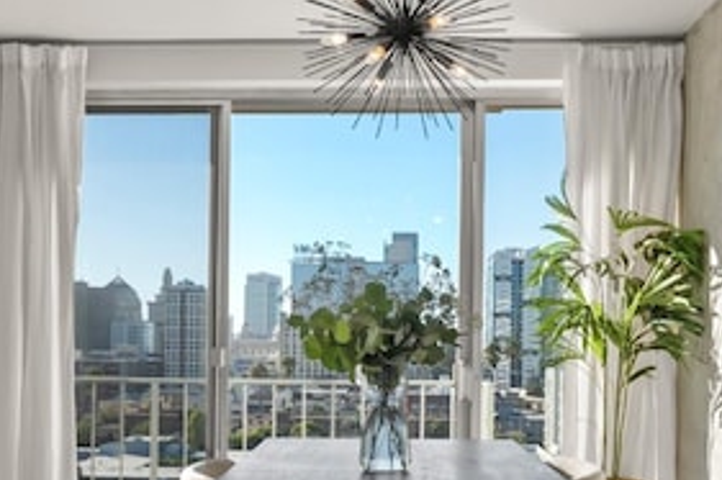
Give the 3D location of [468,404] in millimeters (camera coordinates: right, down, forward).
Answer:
(564, 861, 5045)

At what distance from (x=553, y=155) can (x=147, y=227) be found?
2180 mm

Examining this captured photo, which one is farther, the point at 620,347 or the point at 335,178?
the point at 335,178

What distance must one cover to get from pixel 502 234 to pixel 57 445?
252 cm

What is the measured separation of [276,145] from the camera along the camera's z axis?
210 inches

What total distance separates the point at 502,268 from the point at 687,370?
1.08m

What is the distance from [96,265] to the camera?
17.2 ft

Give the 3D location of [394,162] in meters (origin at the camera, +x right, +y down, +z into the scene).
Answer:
(0.18, -0.40, 5.29)

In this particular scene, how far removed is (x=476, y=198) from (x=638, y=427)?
1.42 m

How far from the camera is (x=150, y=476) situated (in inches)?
211

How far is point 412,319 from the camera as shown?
2.89 m

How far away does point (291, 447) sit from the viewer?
142 inches

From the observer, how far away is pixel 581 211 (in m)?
4.89

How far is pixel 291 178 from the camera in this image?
5301 mm

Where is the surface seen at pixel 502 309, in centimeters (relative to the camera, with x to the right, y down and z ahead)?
(75, 37, 517)

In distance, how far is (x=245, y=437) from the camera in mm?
5334

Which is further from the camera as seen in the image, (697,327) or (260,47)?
(260,47)

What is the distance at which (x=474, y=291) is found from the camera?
511 cm

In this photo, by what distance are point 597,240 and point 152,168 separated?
2346mm

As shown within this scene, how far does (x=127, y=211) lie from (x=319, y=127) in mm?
1124
